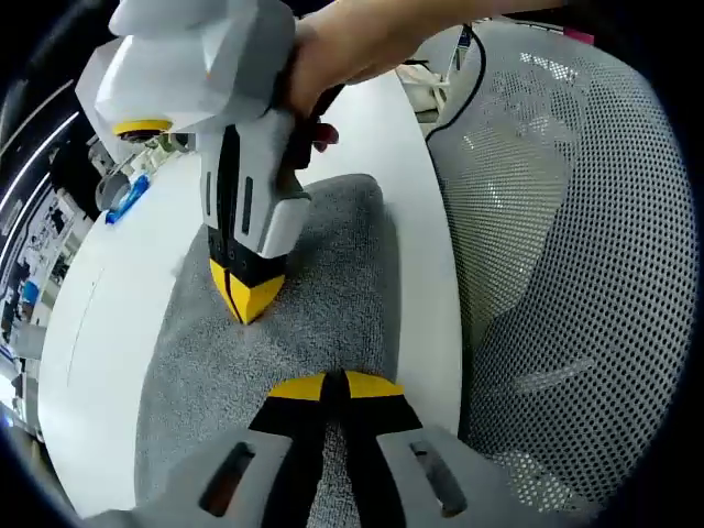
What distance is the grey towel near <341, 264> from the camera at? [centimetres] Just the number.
14.9
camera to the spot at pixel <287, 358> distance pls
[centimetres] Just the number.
12.5
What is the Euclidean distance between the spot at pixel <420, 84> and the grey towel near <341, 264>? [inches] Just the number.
38.9
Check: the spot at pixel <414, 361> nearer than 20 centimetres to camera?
yes
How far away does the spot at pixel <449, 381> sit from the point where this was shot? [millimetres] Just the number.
110
